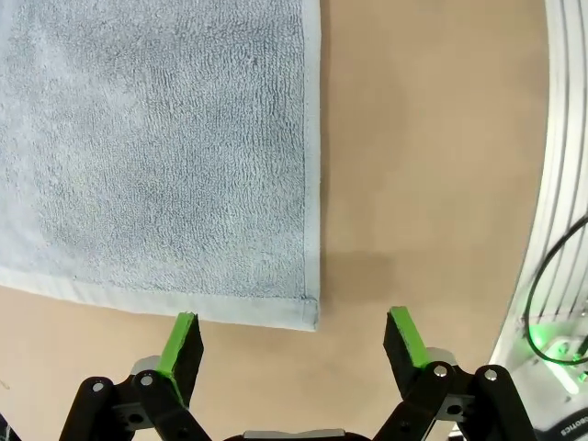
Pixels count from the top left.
How far is the spot at (205, 322) from me, looking through this camera? I need it in millimeters. Answer in JSON.

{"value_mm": 186}

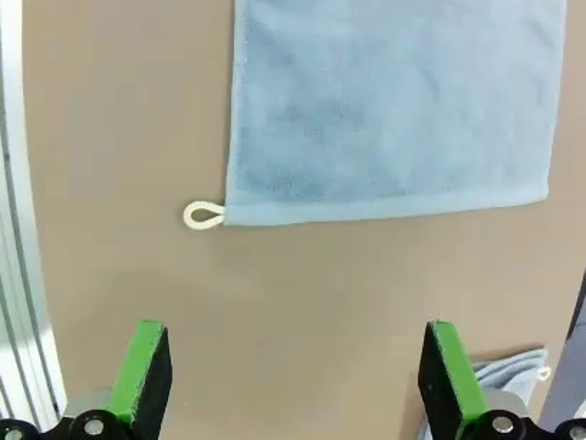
How far is the spot at (540, 105) from me, looking through this camera? I need it in millimeters. Answer in JSON.

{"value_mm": 470}

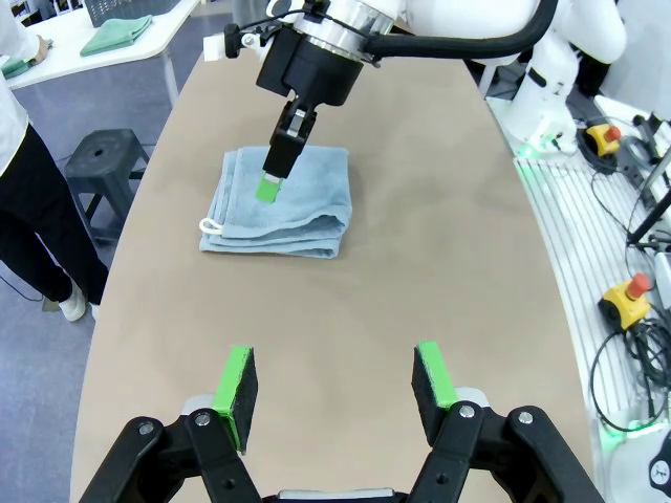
How far is the tan table at (419, 272) from me, looking through this camera? I need it in millimeters. Answer in JSON.

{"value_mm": 459}

